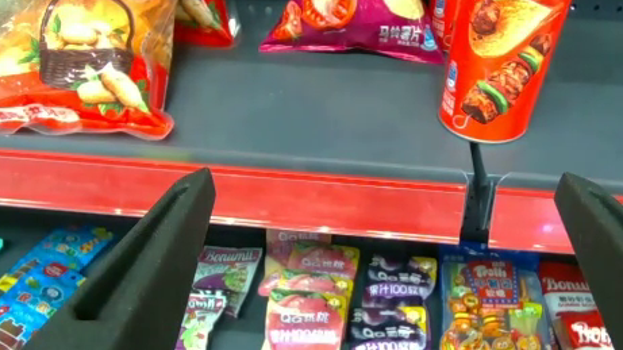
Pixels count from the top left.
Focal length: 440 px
Operator: What's the camera's distance to the point at (604, 158), in inches? Return JSON.
Robot: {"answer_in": 11.3}
Operator: How far away from the viewer does the point at (25, 33) sit, in inches? Return JSON.
Robot: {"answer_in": 13.8}
Operator: How much more distant from the viewpoint is the point at (550, 70) than the point at (510, 107), in inches? Return JSON.
Robot: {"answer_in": 3.9}
